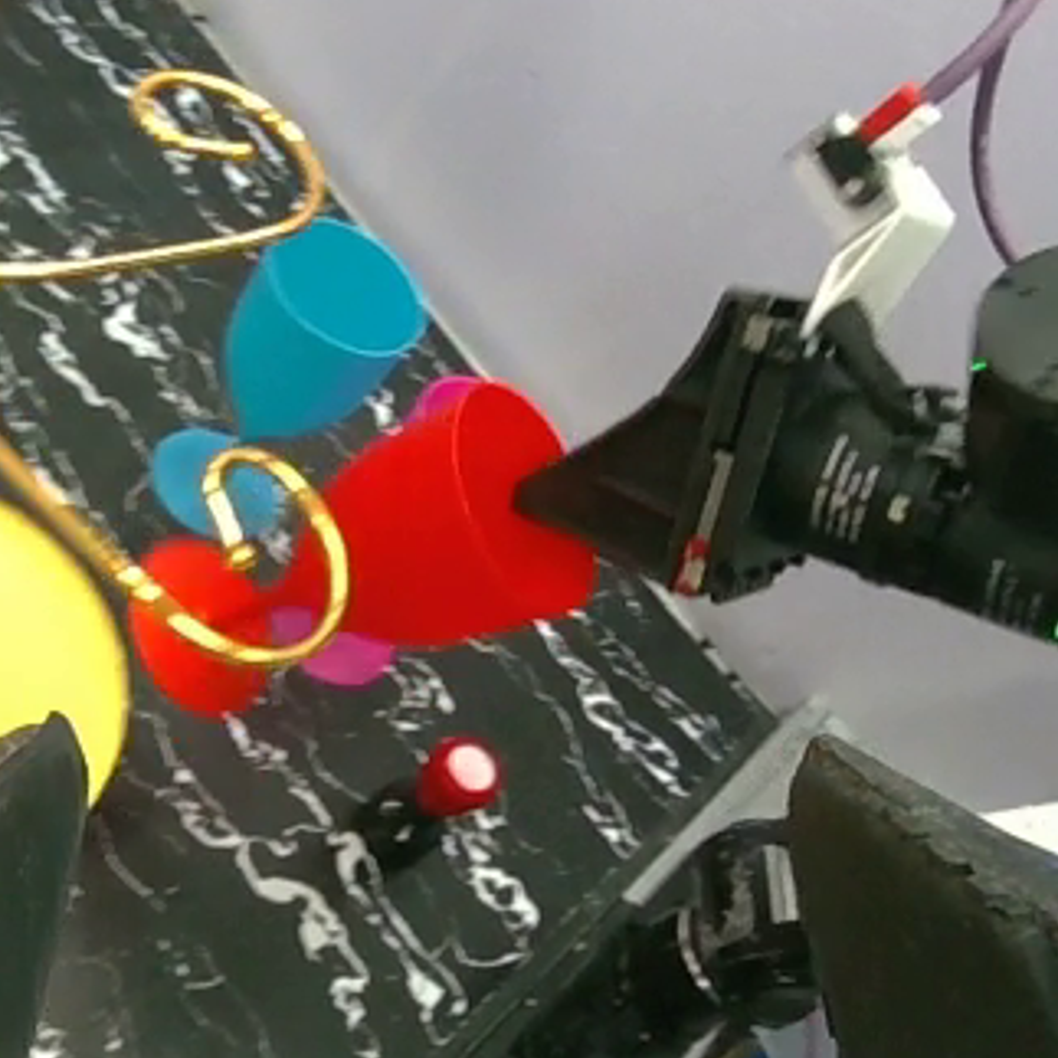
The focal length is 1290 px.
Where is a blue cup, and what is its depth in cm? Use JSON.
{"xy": [312, 368], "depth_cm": 58.7}
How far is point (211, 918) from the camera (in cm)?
57.7
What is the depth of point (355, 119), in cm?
94.8
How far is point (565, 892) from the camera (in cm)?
69.5
